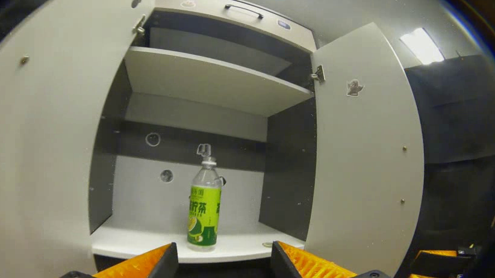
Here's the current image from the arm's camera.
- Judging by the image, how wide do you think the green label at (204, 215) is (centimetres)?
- The real width of the green label at (204, 215) is roughly 5.6 centimetres.
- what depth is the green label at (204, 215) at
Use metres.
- From where the picture was taken, the green label at (204, 215) is about 0.342 metres away.
